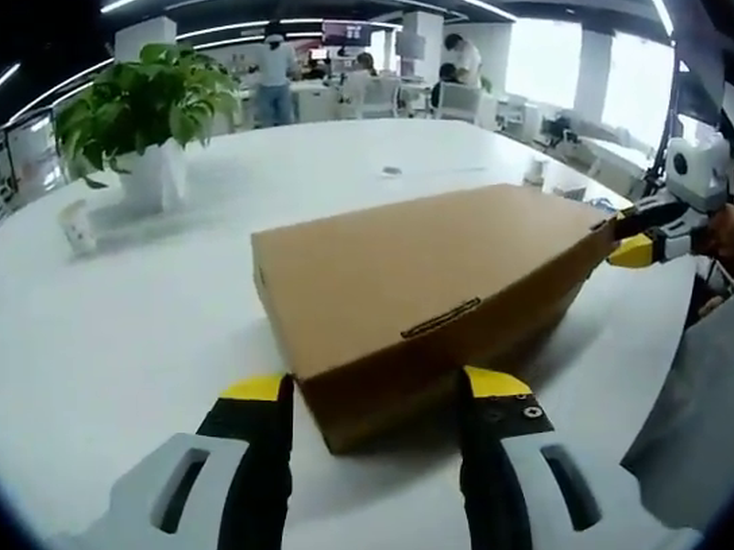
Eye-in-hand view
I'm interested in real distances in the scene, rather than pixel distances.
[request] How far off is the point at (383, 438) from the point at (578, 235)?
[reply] 20.1 cm
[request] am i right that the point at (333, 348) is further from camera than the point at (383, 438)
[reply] no
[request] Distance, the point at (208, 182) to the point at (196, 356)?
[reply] 43.8 cm
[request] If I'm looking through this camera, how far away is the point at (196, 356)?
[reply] 22.0 cm
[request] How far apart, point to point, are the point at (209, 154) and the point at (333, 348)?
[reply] 80.8 cm
